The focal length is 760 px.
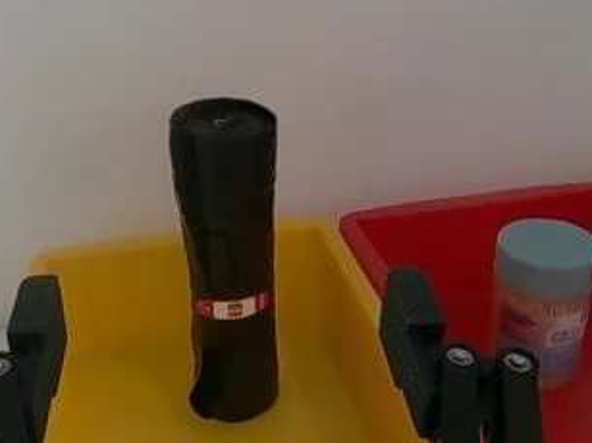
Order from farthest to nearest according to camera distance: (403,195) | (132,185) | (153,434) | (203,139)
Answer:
(403,195) > (132,185) > (153,434) > (203,139)

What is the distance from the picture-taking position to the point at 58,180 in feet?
1.397

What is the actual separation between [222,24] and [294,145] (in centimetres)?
8.8

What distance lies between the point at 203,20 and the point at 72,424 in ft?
0.751

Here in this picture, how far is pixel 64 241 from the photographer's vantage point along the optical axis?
0.445 meters

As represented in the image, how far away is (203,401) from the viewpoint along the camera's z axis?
0.380 metres

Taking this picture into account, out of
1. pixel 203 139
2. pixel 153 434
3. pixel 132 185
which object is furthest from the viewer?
pixel 132 185

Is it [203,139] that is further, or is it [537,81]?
[537,81]

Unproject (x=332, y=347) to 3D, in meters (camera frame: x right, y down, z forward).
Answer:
(0.020, 0.071, 0.437)

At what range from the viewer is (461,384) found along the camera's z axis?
0.497 ft

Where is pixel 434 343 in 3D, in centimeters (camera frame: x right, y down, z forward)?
(2.8, 2.5, 16.3)

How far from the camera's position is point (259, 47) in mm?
430

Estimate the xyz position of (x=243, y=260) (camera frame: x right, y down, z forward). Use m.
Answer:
(-0.024, 0.017, 0.339)

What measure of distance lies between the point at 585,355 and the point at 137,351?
252 millimetres

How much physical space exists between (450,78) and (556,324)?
0.172m

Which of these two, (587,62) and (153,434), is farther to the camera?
(587,62)

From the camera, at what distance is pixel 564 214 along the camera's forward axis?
48.9cm

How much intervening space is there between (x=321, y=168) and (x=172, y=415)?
0.578 feet

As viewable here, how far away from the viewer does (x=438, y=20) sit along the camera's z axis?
459 millimetres

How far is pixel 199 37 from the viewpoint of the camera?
0.416 m

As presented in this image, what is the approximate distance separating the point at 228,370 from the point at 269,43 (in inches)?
7.33

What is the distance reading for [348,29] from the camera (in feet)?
1.455
